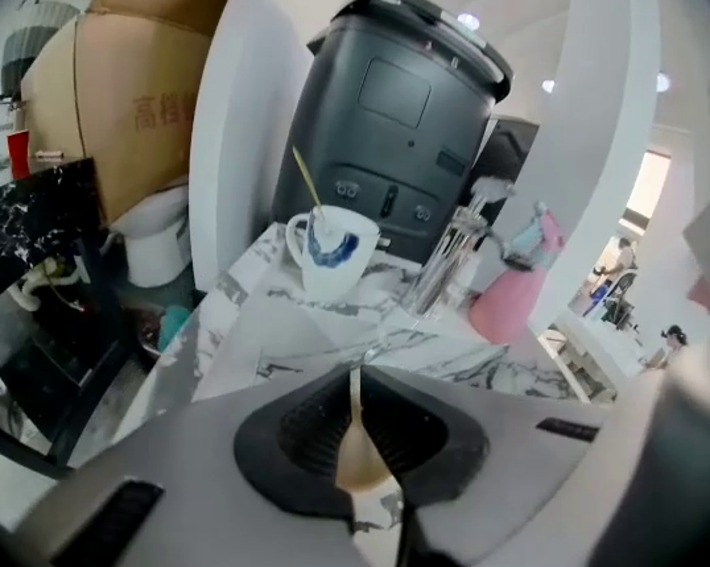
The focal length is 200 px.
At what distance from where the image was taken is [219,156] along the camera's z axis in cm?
36.4

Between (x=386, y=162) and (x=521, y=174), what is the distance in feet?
1.308

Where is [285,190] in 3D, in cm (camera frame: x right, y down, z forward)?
(-17.9, -23.9, 46.7)

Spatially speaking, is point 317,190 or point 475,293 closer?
point 475,293

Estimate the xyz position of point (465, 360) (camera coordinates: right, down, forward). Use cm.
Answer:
(18.1, 12.9, 29.7)

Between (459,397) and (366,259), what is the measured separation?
0.158 m

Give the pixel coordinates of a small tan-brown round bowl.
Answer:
(359, 459)

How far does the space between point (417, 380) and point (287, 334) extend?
0.192 meters

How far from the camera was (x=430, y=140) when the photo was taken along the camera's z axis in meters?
0.409

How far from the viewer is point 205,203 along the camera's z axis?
42.7cm

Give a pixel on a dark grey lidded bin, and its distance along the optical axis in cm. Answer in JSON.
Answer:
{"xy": [396, 104], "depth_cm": 34.6}

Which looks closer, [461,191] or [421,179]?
[421,179]

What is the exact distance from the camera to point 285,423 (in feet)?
0.197

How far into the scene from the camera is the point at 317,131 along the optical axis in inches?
14.78

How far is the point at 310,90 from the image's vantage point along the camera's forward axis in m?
0.341

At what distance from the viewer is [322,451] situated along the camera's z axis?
79 millimetres

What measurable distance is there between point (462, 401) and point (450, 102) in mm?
602

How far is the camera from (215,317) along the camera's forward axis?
0.119 metres

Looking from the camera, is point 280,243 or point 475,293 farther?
point 475,293

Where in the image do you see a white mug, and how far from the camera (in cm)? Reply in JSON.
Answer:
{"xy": [326, 247], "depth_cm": 18.2}
